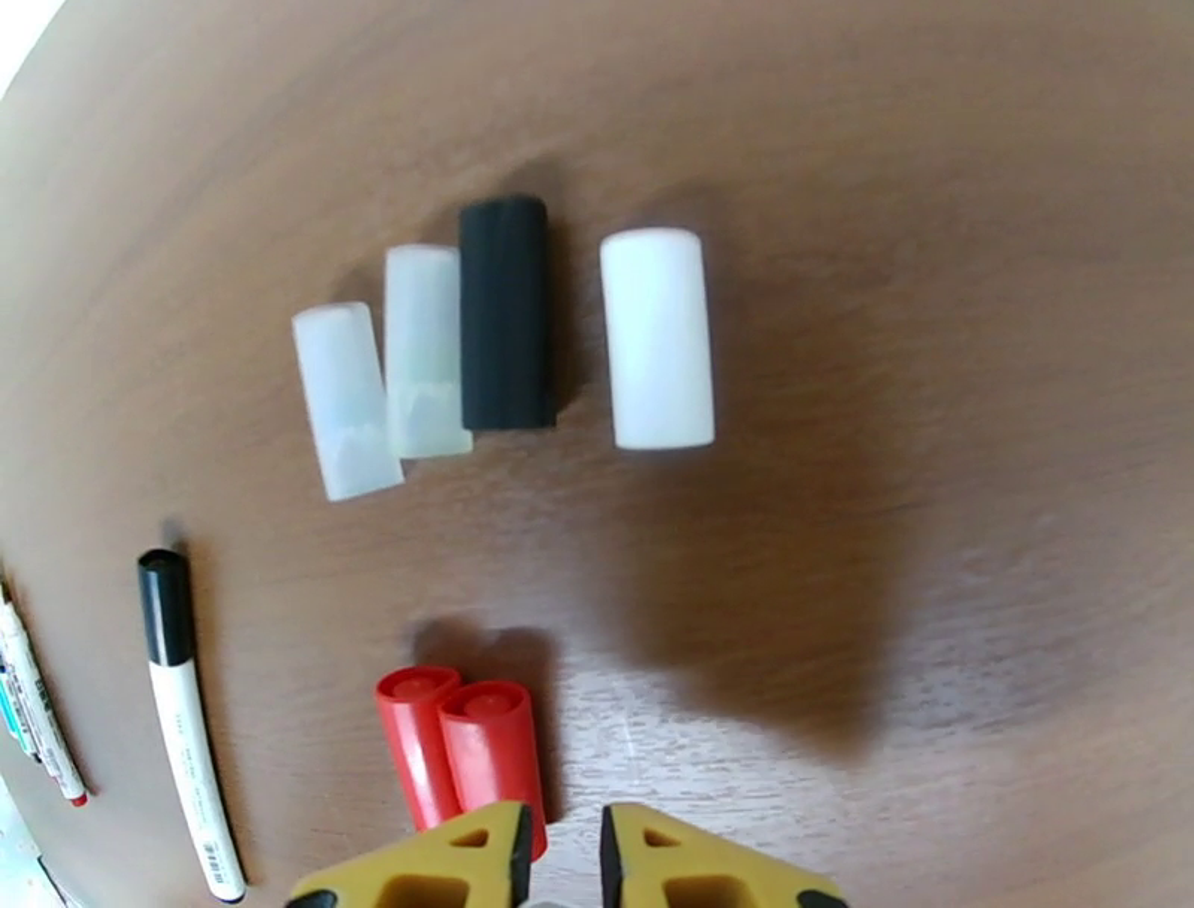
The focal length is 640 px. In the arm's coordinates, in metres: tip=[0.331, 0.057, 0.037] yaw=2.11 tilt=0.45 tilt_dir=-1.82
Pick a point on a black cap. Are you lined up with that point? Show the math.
Black cap: at (503, 232)
Where the gripper would land: (639, 735)
Offset right in the image ≈ -0.018 m
Offset up in the image ≈ 0.090 m
Image right, in the arm's axes = (cos(yaw), sin(yaw)) = (cos(2.11), sin(2.11)) = (-0.513, 0.858)
Image up, in the arm's axes = (-sin(yaw), cos(yaw)) = (-0.858, -0.513)
Move = offset right · image right + offset up · image up = -0.018 · (-0.513, 0.858) + 0.090 · (-0.858, -0.513) = (-0.068, -0.062) m
Goal = tip + move = (0.331, 0.057) + (-0.068, -0.062) = (0.263, -0.005) m
Distance to move = √((-0.068)² + (-0.062)²) = 0.092 m
Lined up (within 0.02 m)? 0.092 ≥ 0.02, so no
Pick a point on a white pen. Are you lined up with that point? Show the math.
White pen: at (163, 572)
Where the gripper would land: (639, 735)
Offset right in the image ≈ -0.129 m
Offset up in the image ≈ 0.022 m
Image right, in the arm's axes = (cos(yaw), sin(yaw)) = (cos(2.11), sin(2.11)) = (-0.513, 0.858)
Image up, in the arm's axes = (-sin(yaw), cos(yaw)) = (-0.858, -0.513)
Move = offset right · image right + offset up · image up = -0.129 · (-0.513, 0.858) + 0.022 · (-0.858, -0.513) = (0.047, -0.122) m
Goal = tip + move = (0.331, 0.057) + (0.047, -0.122) = (0.378, -0.065) m
Distance to move = √(0.047² + (-0.122)²) = 0.131 m
Lined up (within 0.02 m)? 0.131 ≥ 0.02, so no
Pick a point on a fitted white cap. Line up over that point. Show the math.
Fitted white cap: at (420, 272)
Where the gripper would land: (639, 735)
Offset right in the image ≈ -0.034 m
Offset up in the image ≈ 0.086 m
Image right, in the arm's axes = (cos(yaw), sin(yaw)) = (cos(2.11), sin(2.11)) = (-0.513, 0.858)
Image up, in the arm's axes = (-sin(yaw), cos(yaw)) = (-0.858, -0.513)
Move = offset right · image right + offset up · image up = -0.034 · (-0.513, 0.858) + 0.086 · (-0.858, -0.513) = (-0.056, -0.073) m
Goal = tip + move = (0.331, 0.057) + (-0.056, -0.073) = (0.275, -0.016) m
Distance to move = √((-0.056)² + (-0.073)²) = 0.092 m
Lined up already (within 0.02 m)? 0.092 ≥ 0.02, so no
